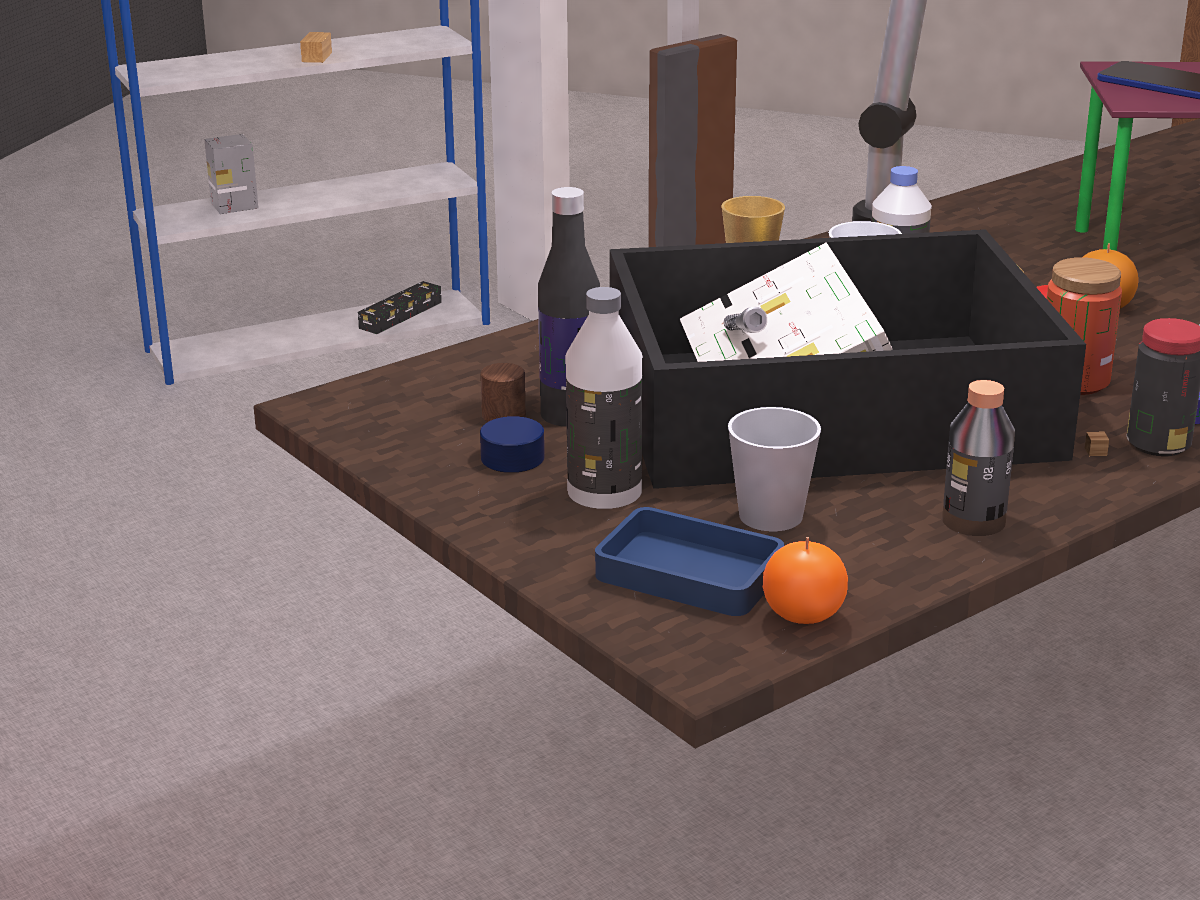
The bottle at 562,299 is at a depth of 6 ft.
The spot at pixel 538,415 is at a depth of 6 ft.
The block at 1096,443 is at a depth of 6 ft.
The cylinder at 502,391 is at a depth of 6 ft.
